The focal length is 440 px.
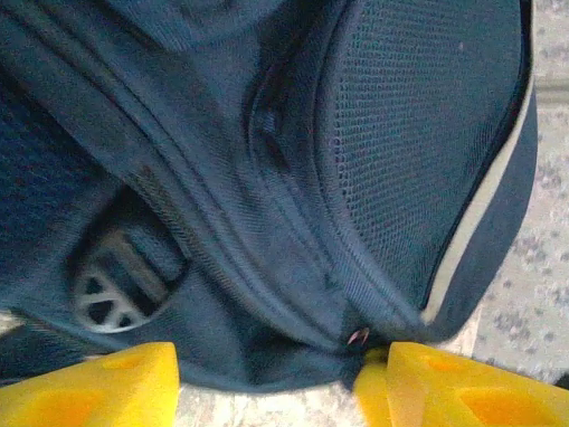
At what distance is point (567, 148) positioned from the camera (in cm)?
65.6

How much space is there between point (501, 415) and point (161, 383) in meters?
0.059

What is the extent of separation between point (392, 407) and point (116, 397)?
5.5 centimetres

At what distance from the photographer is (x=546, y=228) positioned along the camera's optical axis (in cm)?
65.2

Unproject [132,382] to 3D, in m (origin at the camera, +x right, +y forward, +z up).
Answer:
(-0.025, 0.072, -0.028)

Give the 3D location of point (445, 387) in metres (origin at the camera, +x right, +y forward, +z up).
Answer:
(0.026, 0.071, -0.028)

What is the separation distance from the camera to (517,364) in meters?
0.648

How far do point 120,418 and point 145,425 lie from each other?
13 mm

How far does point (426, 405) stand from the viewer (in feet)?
0.235

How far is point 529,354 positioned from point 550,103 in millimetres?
376

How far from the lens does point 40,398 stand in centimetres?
6.8

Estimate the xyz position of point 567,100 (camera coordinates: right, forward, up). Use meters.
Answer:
(0.424, 0.663, 0.170)

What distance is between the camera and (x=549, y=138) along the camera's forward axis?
669 mm

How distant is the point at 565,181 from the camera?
2.133 ft

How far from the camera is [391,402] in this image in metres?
0.092

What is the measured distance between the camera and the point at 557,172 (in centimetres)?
65.7
